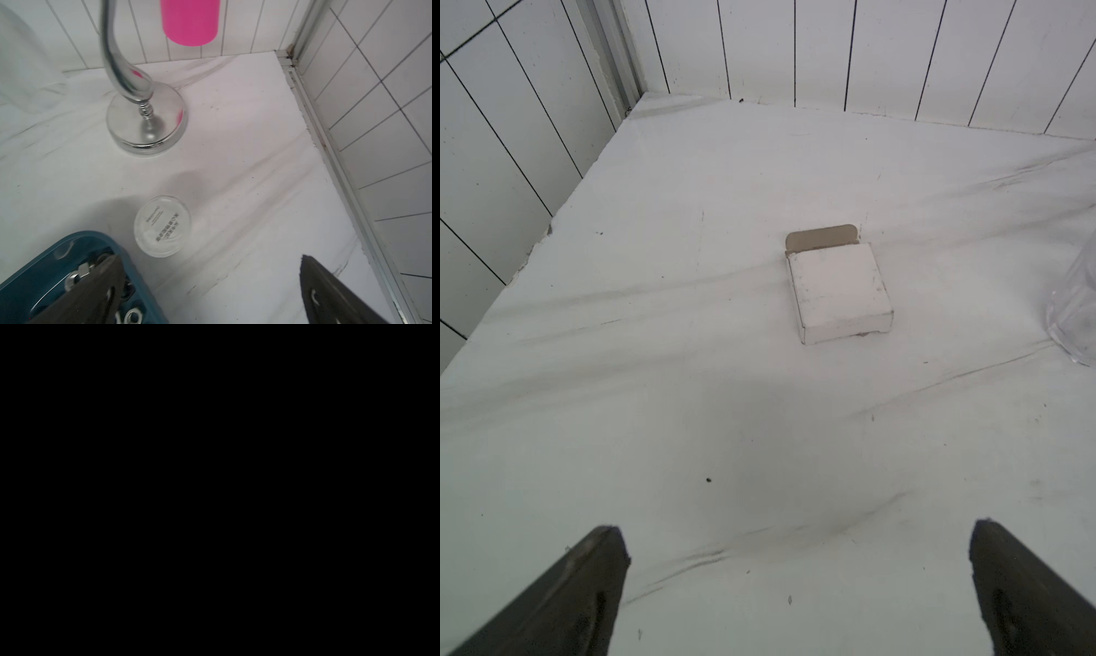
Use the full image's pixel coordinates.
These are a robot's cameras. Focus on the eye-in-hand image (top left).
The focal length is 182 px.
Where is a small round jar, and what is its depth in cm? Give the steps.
Location: (162, 226)
Edge pixels: (137, 214), (186, 238)
Size in pixels = √((186 - 137)² + (238 - 214)²) = 55 px
Physical size ≈ 6.9 cm
Depth = focal length × physical size / size in pixels = 182 × 6.9 / 55 = 22.8 cm
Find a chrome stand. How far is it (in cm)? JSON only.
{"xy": [146, 120], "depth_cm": 32.8}
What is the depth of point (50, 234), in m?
0.27
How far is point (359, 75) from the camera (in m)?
0.34
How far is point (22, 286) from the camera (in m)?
0.20
